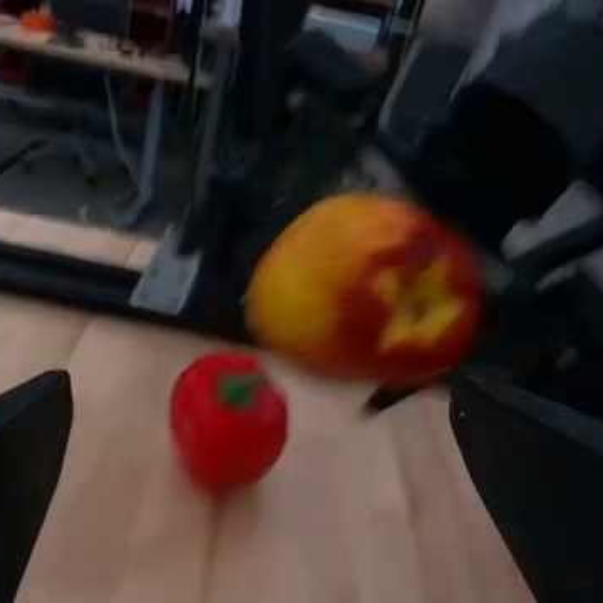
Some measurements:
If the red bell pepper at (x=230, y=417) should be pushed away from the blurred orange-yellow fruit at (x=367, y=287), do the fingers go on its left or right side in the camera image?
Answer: right
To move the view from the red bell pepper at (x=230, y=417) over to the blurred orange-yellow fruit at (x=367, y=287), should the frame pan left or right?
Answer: right
